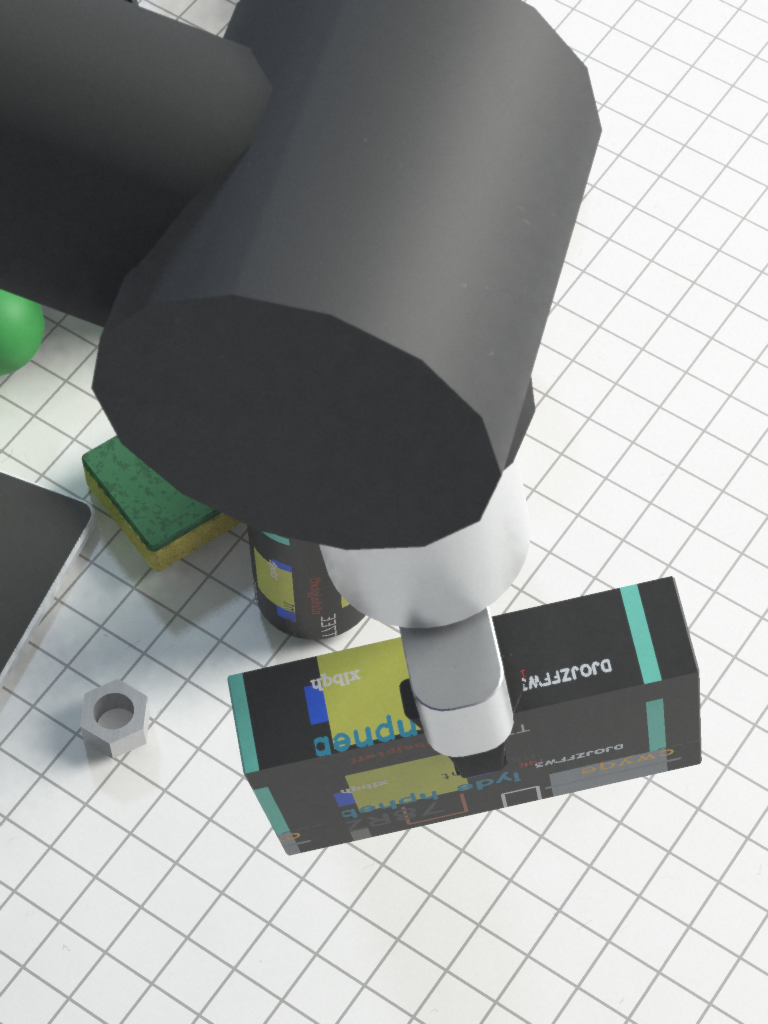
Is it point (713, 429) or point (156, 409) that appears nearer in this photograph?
point (156, 409)

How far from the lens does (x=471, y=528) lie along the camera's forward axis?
72.1 centimetres

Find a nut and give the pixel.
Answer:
[110,701]

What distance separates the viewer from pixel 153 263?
610mm

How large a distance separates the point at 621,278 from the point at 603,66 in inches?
6.38

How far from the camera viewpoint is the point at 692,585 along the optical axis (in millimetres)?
1288

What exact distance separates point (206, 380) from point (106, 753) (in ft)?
2.119

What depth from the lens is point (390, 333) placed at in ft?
1.916

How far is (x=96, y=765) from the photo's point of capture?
123.6cm

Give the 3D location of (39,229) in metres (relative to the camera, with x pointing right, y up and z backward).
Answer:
(-0.087, 0.072, -0.620)

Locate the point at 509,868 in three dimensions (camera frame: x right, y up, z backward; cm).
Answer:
(6.2, -17.6, -120.3)

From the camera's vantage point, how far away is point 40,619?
127.8cm

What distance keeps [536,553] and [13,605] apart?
277 millimetres

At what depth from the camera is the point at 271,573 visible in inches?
48.13

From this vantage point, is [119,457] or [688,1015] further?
[119,457]

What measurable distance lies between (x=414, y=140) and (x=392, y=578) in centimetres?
16.8

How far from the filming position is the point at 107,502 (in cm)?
130.3
